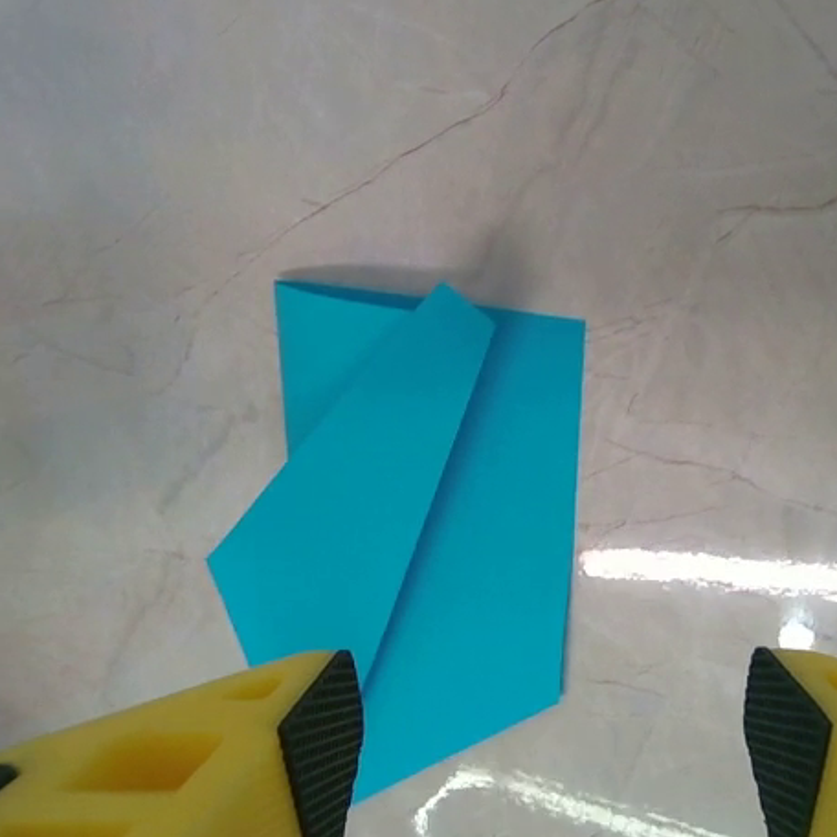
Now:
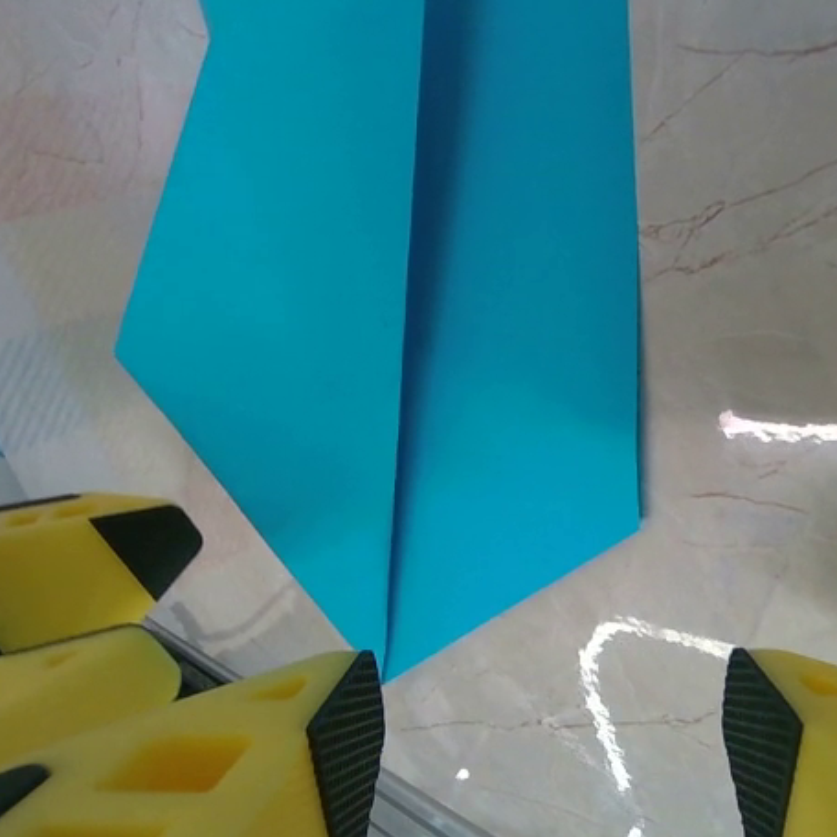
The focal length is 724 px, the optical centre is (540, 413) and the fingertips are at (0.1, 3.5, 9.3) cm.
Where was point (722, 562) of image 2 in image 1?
[611, 726]
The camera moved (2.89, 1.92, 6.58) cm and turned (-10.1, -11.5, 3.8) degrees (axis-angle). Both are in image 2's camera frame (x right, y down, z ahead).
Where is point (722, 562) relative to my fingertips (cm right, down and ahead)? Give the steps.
Same point in image 1: (611, 726)
Lens distortion: small
With the camera's turn undone = (611, 726) rotated by (10.1, 11.5, -3.8) degrees = (771, 583)
Parallax in x = 771 - 722 = 49 px
Pixels from centre = 771 - 540 = 231 px
Depth = (focal length * move right - pixels from centre * move ahead) / parallax = (724 * 2.89 - 231 * 6.58) / 49 = (2092.36 - 1519.98) / 49 = 572.38 / 49 = 11.7 cm
Right of the camera = (x - centre x) * depth / focal length = (722 - 540) * 11.7 / 724 = 2.9 cm
Down from the camera = (y - centre y) * depth / focal length = (562 - 413) * 11.7 / 724 = 2.4 cm
Offset = (right, down, depth) - fingertips = (2.9, 2.4, 11.7) - (0.1, 3.5, 9.3) = (2.8, -1.1, 2.4) cm
Between the fingers? no
